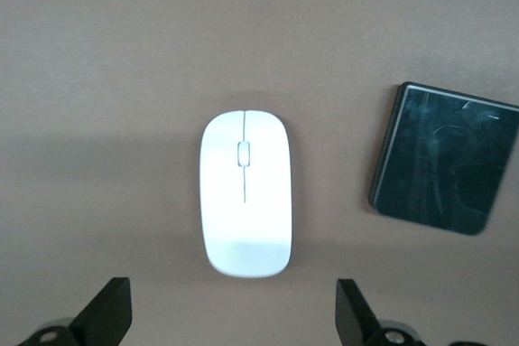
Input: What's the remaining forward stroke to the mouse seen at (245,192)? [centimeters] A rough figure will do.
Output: 6
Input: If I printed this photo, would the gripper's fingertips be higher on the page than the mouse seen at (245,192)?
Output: no
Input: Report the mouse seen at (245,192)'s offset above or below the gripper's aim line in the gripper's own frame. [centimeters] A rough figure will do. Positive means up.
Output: +4
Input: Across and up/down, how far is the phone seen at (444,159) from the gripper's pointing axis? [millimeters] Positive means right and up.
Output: +126, +64
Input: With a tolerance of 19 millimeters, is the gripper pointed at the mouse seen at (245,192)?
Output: no
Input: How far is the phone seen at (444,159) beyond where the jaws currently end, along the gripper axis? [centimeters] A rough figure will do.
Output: 5
